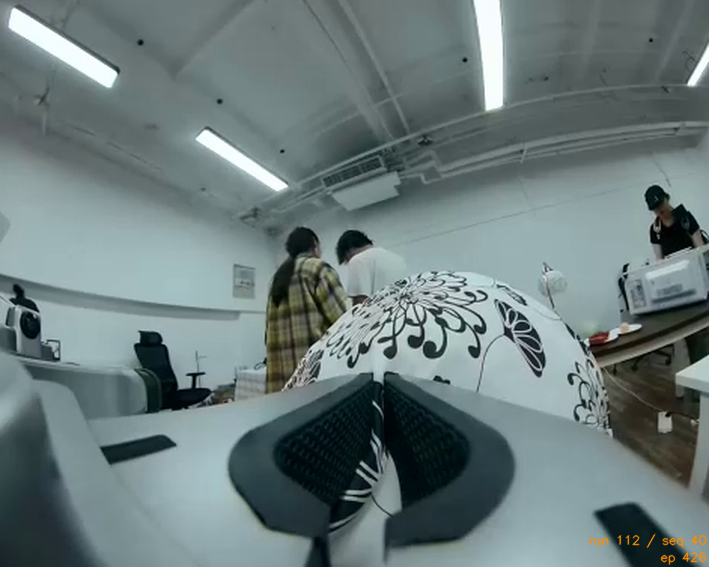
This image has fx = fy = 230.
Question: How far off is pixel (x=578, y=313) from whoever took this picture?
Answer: 1.96 metres

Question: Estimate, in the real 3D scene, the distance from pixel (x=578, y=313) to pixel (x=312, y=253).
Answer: 3.01 metres

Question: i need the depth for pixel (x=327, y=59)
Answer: 1.57 metres

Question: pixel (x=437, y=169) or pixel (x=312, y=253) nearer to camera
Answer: pixel (x=312, y=253)

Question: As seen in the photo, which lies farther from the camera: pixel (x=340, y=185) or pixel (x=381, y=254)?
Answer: pixel (x=340, y=185)

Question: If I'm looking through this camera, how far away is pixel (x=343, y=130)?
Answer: 2.53 metres

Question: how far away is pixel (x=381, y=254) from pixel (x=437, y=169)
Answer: 1.87 metres

